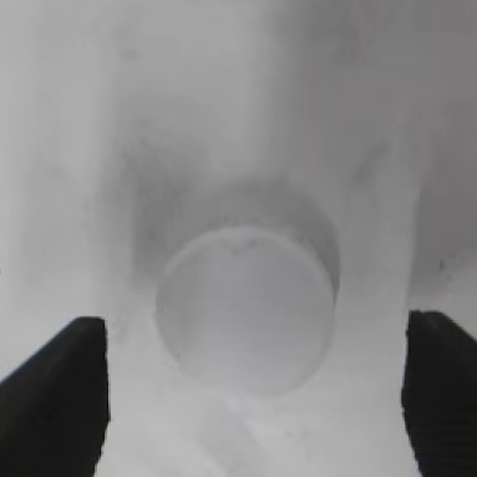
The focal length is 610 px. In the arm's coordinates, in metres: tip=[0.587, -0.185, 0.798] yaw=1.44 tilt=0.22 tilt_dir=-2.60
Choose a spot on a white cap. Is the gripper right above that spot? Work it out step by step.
White cap: pixel (245, 308)
Spot straight below the gripper: (267, 319)
Gap right in the picture ≈ -0.004 m
Gap up in the picture ≈ 0.003 m
Picture right, in the arm's axes = (cos(yaw), sin(yaw)) = (cos(1.44), sin(1.44)) = (0.130, 0.991)
Picture up, in the arm's axes = (-sin(yaw), cos(yaw)) = (-0.991, 0.130)
Move = gap right × picture right + gap up × picture up = -0.004 × (0.130, 0.991) + 0.003 × (-0.991, 0.130) = (-0.003, -0.004) m
Target = tip + move = (0.587, -0.185) + (-0.003, -0.004) = (0.584, -0.189) m
Length of the move = √((-0.003)² + (-0.004)²) = 0.005 m
Lined up (within 0.02 m)? 0.005 < 0.02, so yes
